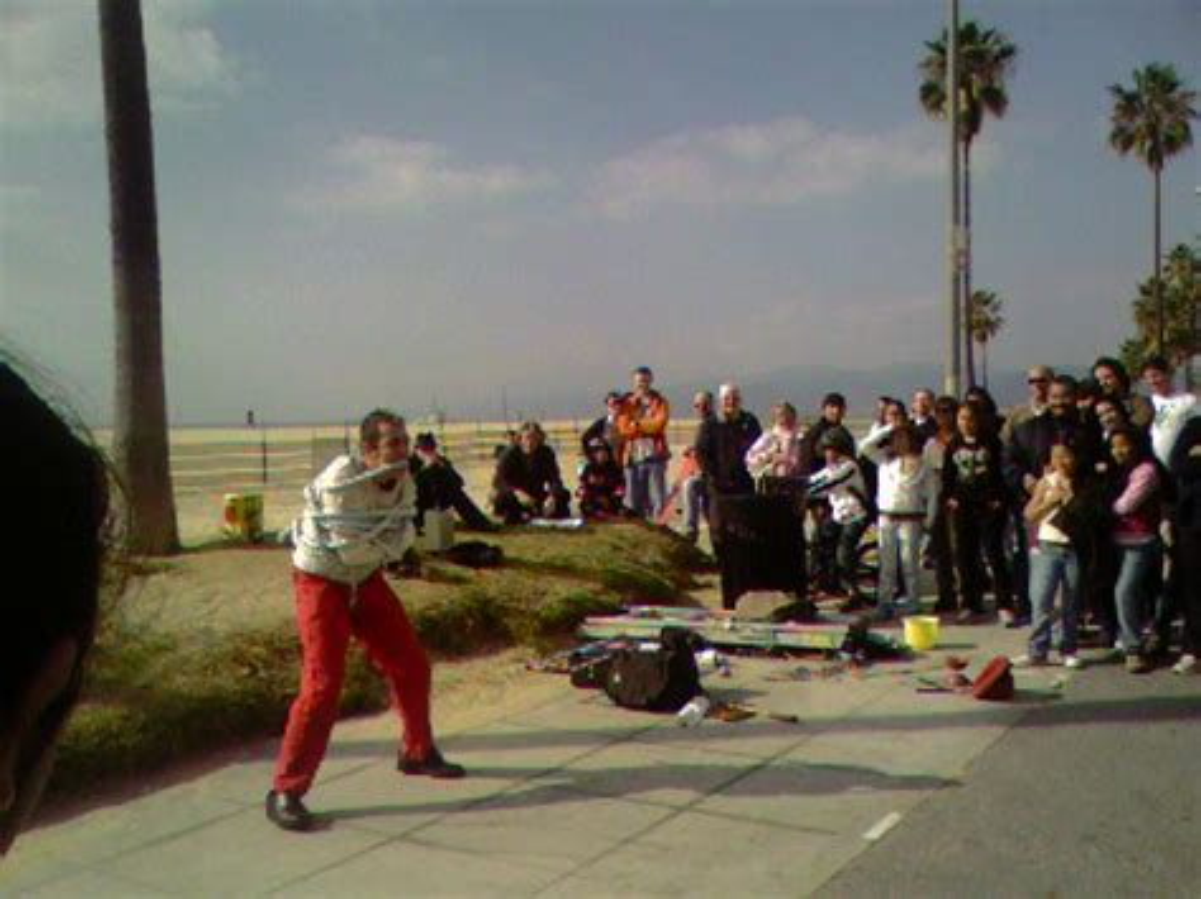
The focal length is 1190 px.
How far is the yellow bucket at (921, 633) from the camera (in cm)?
868.0
